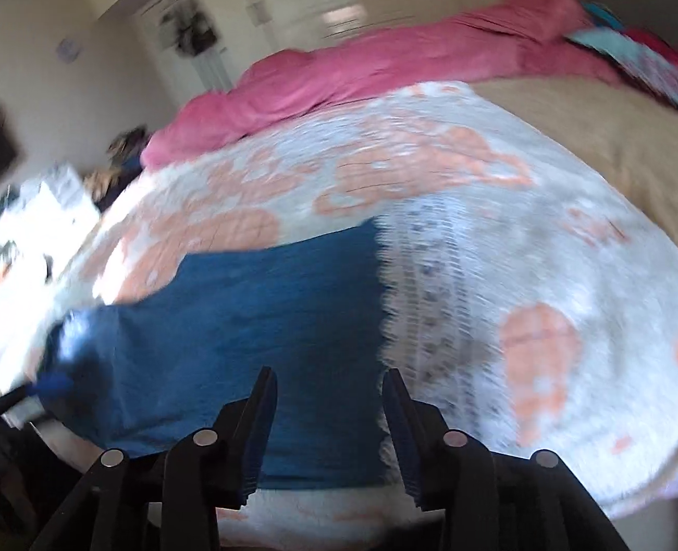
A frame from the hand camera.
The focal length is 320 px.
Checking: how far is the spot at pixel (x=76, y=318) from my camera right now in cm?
31.9 centimeters
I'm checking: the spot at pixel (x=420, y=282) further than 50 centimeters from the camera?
no
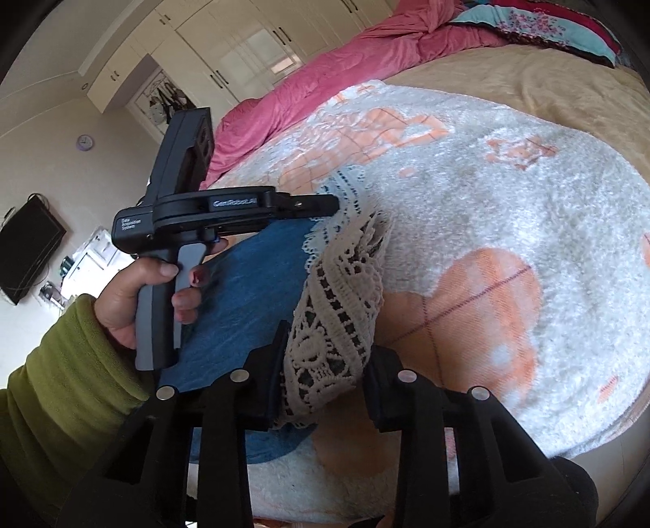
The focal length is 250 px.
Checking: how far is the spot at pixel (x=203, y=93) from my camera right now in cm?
196.6 centimeters
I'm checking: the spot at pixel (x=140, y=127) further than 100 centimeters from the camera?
yes
